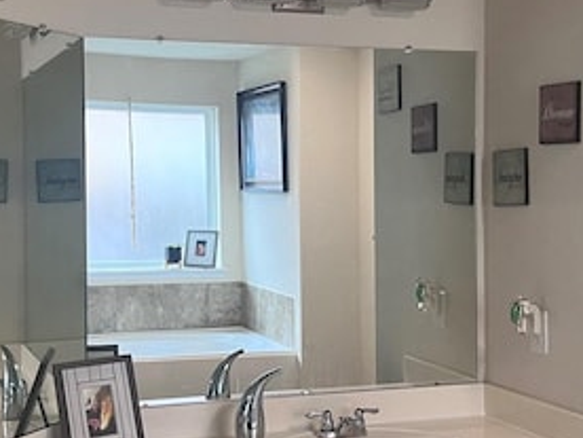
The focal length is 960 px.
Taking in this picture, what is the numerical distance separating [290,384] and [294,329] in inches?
6.6

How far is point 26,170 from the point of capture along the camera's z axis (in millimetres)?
2403

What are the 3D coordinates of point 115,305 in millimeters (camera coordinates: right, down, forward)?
(-497, 243, 2670)

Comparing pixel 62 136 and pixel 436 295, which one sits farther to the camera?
pixel 436 295

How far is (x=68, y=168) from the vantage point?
2562mm

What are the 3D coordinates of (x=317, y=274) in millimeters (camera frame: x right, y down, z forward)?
(78, 167, 2928)

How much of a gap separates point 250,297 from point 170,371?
32 cm

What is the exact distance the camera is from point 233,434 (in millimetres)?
2769

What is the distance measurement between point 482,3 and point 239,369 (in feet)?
4.48

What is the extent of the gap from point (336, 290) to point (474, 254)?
1.52 ft

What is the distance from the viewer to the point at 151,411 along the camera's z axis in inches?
107

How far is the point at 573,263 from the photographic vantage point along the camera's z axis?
2.68 meters

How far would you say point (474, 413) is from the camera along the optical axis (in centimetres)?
306

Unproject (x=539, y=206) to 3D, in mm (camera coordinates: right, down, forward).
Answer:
(711, -37, 2811)

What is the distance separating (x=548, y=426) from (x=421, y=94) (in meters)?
1.05

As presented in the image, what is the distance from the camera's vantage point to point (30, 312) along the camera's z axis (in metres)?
2.43

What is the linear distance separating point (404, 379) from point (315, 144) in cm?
79

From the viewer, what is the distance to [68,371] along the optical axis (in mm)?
2473

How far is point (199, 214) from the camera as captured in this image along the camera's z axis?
2.80 metres
